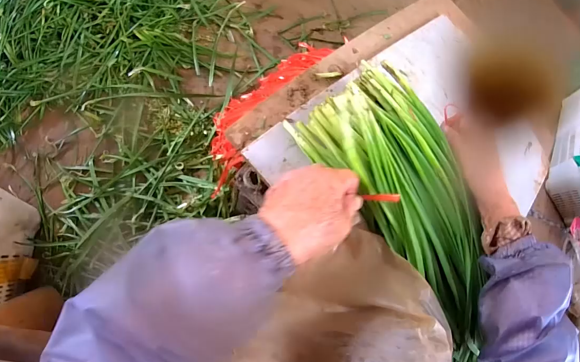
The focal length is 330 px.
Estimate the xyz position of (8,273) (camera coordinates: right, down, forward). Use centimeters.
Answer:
(-55.0, 16.1, 43.7)

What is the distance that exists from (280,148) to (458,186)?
0.20 m

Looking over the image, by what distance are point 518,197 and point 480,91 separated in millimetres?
189

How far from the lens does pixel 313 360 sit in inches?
11.39

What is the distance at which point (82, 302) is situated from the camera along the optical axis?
182 millimetres

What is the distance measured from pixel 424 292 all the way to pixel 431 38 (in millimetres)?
412

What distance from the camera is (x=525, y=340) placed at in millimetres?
237

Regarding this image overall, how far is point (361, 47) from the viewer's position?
17.51 inches

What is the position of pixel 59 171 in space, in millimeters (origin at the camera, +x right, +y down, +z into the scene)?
(-508, -39, 594)

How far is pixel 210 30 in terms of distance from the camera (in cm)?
74.6

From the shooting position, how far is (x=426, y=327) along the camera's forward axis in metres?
0.25

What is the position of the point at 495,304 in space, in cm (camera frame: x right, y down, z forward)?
(22.6, 12.1, 28.1)

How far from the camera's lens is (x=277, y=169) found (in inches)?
14.33

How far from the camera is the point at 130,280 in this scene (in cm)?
19.2

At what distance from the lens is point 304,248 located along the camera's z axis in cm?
24.0

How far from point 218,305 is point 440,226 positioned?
25.4cm

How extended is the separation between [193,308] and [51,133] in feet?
2.25
